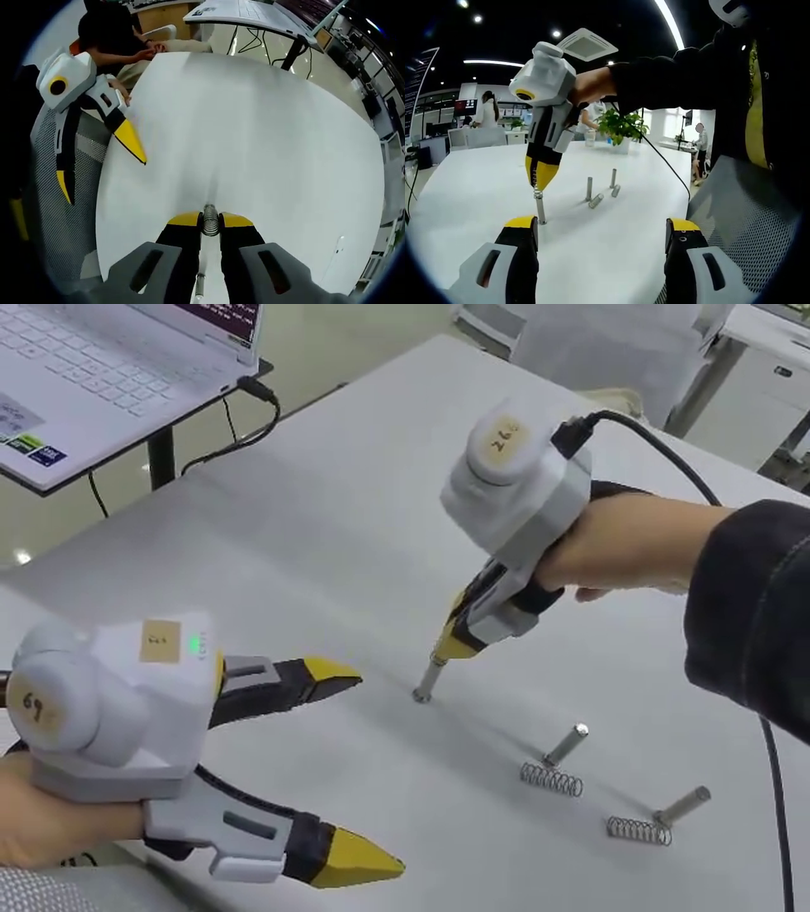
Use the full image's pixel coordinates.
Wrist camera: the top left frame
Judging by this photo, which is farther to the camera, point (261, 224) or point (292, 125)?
point (292, 125)

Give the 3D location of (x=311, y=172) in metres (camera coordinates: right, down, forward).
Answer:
(0.205, 0.035, 0.205)

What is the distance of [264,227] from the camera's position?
0.593 feet

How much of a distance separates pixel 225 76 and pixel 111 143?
28.4 centimetres

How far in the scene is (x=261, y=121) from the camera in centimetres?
23.1

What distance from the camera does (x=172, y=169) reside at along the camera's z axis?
207mm

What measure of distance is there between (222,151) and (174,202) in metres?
0.111

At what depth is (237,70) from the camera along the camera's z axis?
0.887 feet

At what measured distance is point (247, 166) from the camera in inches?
8.22

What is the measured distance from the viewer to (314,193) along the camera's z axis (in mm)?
193

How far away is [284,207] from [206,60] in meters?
0.363

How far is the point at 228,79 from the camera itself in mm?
260

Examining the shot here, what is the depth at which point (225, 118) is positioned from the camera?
0.232m

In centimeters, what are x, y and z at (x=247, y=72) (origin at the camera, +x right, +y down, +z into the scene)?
(9.8, -19.7, 27.0)

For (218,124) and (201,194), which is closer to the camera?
(201,194)

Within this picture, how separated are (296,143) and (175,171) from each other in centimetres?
22.8

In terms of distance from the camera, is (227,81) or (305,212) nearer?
(305,212)

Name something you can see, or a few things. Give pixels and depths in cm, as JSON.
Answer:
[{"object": "spring", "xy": [210, 223], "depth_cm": 10.4}]
